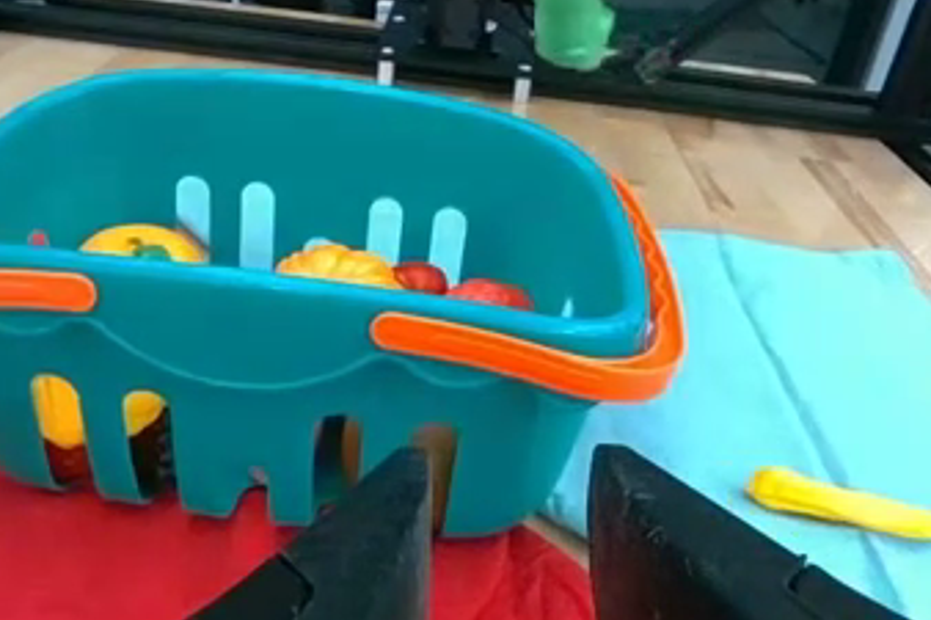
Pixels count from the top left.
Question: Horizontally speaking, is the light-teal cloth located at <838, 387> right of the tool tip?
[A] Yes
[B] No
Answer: [A]

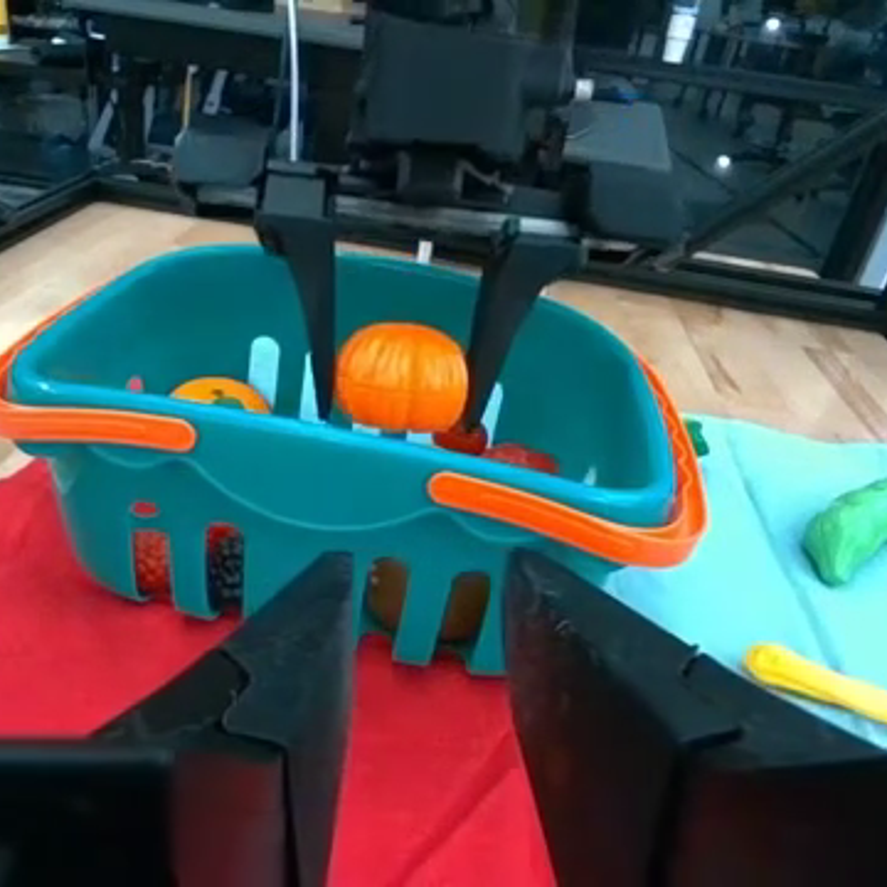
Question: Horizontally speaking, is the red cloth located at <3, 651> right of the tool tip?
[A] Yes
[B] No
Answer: [B]

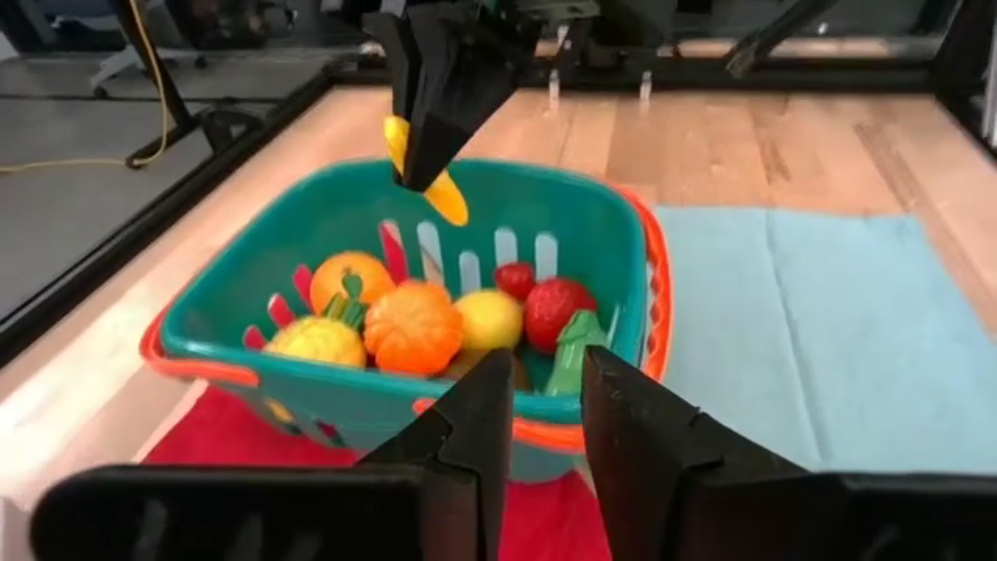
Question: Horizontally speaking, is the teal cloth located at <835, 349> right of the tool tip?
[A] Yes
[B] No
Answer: [A]

